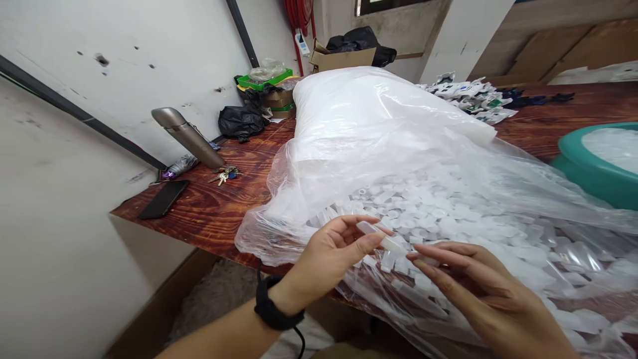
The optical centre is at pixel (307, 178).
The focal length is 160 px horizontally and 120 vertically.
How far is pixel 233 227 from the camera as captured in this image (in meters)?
0.36

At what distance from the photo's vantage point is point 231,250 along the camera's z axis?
12.79 inches

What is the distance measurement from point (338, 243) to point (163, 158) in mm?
685

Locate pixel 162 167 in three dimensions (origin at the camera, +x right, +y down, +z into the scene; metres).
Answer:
(-0.513, -0.053, 0.555)

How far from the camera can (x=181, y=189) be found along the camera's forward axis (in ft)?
1.62

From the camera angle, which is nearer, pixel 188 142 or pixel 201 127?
pixel 188 142

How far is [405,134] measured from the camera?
32.2 cm

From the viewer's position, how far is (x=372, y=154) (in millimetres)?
281

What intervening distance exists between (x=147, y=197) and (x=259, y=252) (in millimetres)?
480

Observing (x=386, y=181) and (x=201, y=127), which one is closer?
(x=386, y=181)

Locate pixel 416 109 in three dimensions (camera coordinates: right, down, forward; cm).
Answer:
(24.8, -20.9, 35.7)

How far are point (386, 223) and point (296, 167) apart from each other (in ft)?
0.74

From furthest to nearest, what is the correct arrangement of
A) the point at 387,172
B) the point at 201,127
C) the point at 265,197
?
the point at 201,127 → the point at 265,197 → the point at 387,172

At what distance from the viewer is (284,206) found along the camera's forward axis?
0.28m

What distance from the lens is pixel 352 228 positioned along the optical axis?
21.5 cm

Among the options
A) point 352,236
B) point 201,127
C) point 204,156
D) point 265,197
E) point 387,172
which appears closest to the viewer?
point 352,236

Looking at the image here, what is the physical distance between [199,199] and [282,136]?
1.487ft

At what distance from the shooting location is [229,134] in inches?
28.13

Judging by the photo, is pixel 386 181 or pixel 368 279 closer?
pixel 368 279

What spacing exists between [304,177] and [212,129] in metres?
0.61

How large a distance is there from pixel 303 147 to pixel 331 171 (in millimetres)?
104

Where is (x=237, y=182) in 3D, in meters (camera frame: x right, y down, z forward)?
(-0.217, 0.018, 0.487)

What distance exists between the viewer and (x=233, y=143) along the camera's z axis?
701 mm
